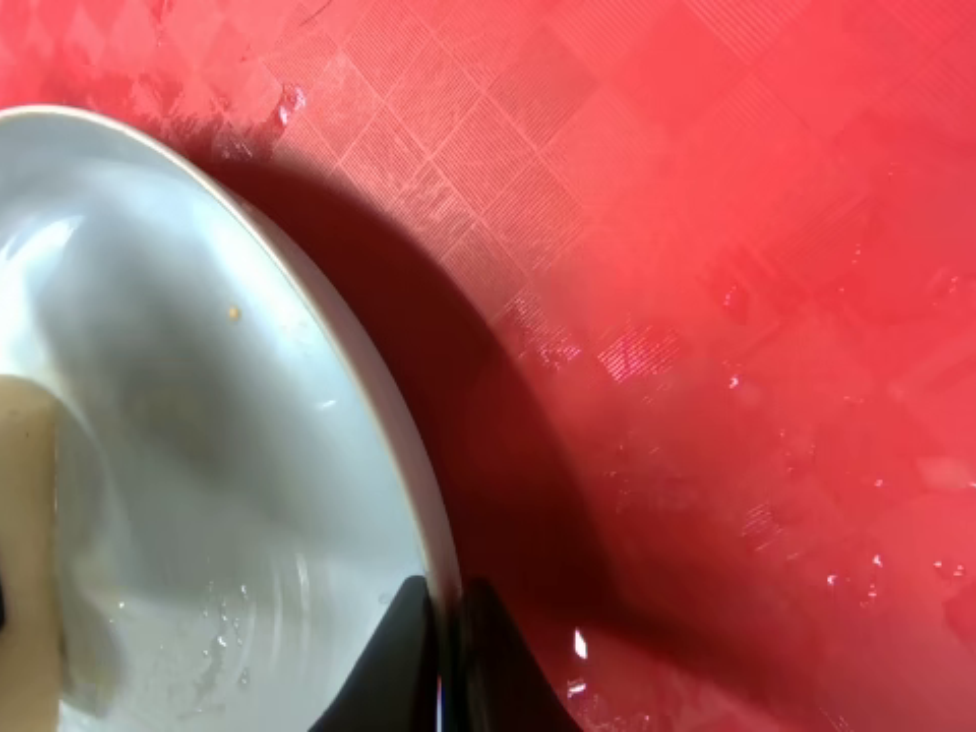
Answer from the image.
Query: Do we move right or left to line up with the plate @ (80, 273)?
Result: left
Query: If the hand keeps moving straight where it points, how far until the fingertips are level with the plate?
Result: ~6.6 centimeters
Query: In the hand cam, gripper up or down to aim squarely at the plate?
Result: up
